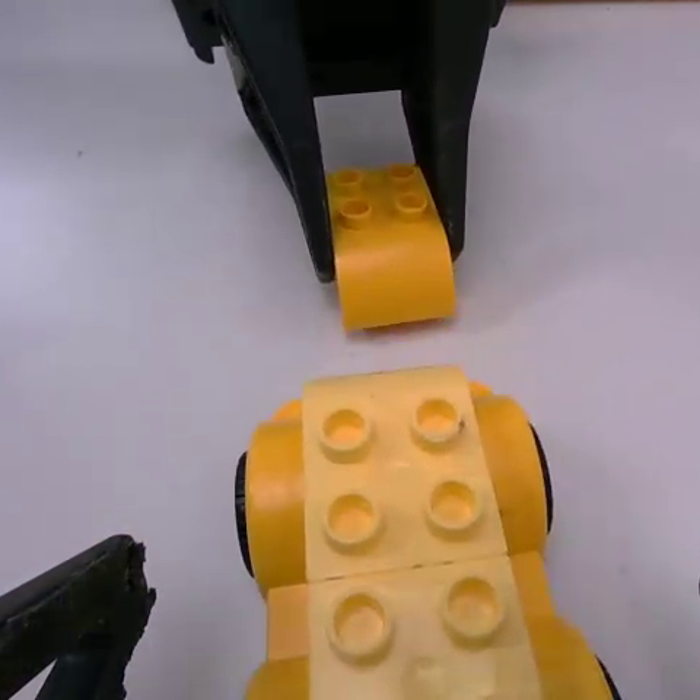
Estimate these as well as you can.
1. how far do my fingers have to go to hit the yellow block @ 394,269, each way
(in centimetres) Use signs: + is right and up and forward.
[-0.8, +2.6, +8.1]
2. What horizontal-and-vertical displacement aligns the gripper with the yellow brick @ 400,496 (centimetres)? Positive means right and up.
[-0.4, +1.0]
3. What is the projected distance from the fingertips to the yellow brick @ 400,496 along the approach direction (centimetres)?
0.6
